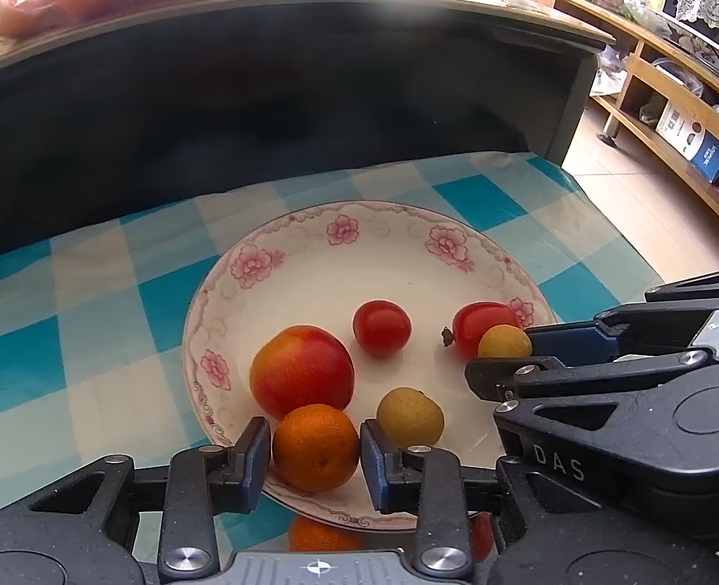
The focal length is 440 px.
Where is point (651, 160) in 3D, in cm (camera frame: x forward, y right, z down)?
(110.6, 92.5, -43.1)

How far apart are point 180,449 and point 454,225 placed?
0.191 m

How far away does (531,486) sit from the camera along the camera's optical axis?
0.090m

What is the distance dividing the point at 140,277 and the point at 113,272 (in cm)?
2.1

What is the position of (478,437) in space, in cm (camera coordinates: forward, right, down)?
(19.1, 5.7, 6.7)

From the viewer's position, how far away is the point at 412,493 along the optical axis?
0.321 ft

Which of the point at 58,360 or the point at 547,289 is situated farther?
the point at 547,289

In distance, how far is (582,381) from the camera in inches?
4.36

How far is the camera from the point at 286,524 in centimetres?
16.6

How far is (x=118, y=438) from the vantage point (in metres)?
0.178

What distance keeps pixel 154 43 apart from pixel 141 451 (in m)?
0.218

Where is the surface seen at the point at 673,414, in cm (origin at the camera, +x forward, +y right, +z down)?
(7.4, 7.0, 2.4)

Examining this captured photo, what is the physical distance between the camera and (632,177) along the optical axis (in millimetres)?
1012

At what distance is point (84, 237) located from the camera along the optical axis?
0.853ft

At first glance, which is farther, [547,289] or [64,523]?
[547,289]

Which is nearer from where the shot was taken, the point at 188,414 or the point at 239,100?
the point at 188,414

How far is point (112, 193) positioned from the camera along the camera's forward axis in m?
0.260

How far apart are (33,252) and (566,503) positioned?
33.2 centimetres

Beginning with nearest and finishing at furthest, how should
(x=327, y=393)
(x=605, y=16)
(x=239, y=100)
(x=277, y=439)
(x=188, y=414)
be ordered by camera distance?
(x=277, y=439)
(x=327, y=393)
(x=188, y=414)
(x=239, y=100)
(x=605, y=16)

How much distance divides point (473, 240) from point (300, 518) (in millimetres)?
174

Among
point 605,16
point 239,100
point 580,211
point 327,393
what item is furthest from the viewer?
point 605,16

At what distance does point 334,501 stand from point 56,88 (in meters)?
0.263

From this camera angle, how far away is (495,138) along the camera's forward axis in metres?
0.363
